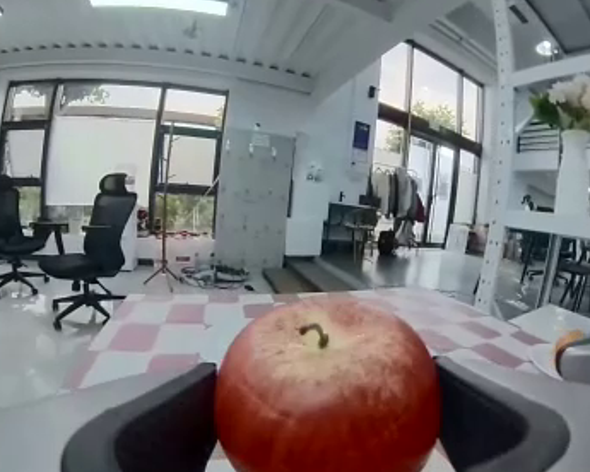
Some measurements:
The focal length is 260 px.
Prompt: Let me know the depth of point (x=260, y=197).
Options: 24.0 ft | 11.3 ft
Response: 11.3 ft

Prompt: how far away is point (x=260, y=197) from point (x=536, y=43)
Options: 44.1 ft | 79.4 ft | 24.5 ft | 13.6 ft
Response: 24.5 ft

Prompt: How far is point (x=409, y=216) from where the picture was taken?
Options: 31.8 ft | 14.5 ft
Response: 14.5 ft

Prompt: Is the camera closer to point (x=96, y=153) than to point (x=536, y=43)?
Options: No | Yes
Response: Yes

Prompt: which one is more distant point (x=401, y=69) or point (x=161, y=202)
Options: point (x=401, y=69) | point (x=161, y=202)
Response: point (x=401, y=69)

